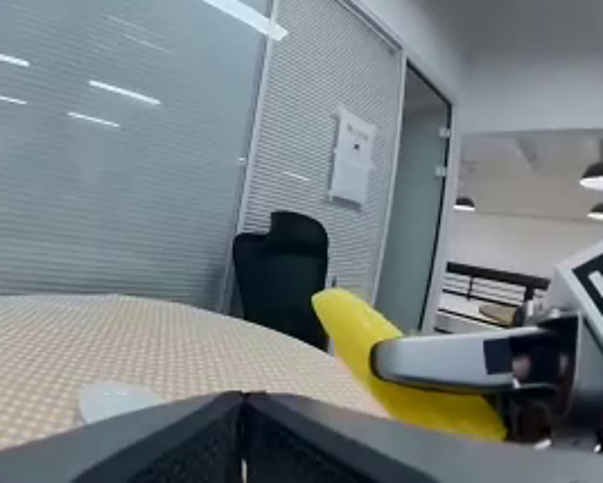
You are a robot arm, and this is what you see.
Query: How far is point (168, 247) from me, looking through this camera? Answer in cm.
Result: I'd estimate 115.1 cm.
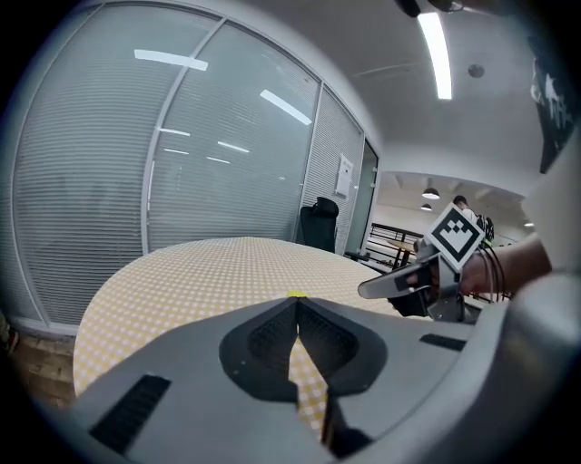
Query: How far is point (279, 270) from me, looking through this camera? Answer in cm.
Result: I'd estimate 48.1 cm.
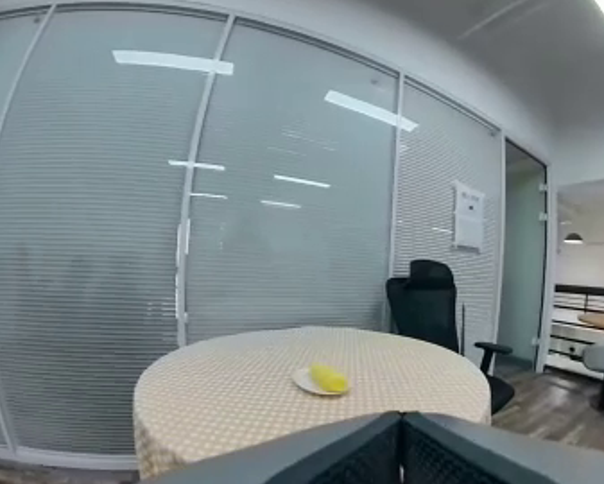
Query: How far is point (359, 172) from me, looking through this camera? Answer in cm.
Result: I'd estimate 149.3 cm.
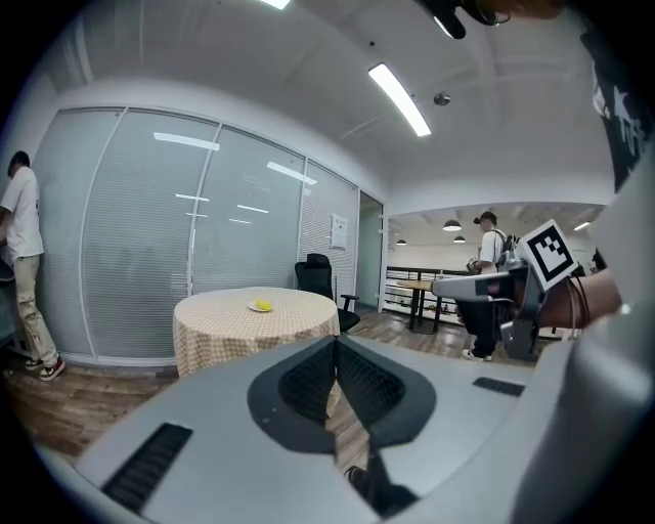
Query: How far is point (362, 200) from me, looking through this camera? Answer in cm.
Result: I'd estimate 278.3 cm.
